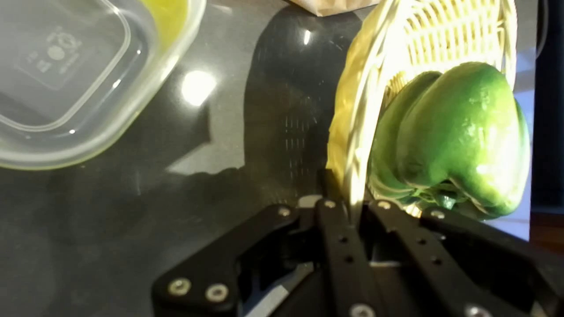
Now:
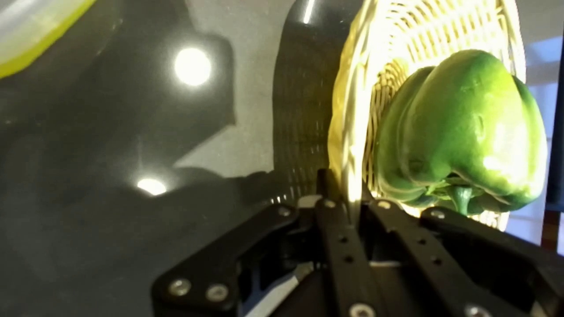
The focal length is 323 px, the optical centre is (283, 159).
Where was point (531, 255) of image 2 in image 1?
on the gripper
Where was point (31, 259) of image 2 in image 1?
[99, 276]
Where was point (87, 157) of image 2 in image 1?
[134, 199]
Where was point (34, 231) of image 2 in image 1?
[100, 255]
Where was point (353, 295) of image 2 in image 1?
on the gripper
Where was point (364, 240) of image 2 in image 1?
on the gripper
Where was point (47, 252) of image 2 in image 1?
[109, 270]
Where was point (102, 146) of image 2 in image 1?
[144, 190]
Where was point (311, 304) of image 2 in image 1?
on the gripper
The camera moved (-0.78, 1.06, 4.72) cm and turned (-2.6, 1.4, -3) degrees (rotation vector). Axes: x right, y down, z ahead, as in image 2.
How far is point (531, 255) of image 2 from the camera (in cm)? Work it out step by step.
Same point in image 1: it moves with the camera, so can't triangulate
Depth ≈ 9.8 cm
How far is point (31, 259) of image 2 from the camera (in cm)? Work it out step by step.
Same point in image 1: (99, 276)
Lens distortion: small
Without the rotation = (99, 276) rotated by (2.6, -1.4, 3) degrees = (86, 251)
Disparity in x = 86 - 31 = 55 px
Pixels from centre = 86 - 283 = -197 px
Depth = (focal length · move right - pixels from centre · move ahead) / disparity = (323 · (-0.78) - (-197) · 4.72) / 55 = (-251.94 - (-929.84)) / 55 = 677.9 / 55 = 12.3 cm
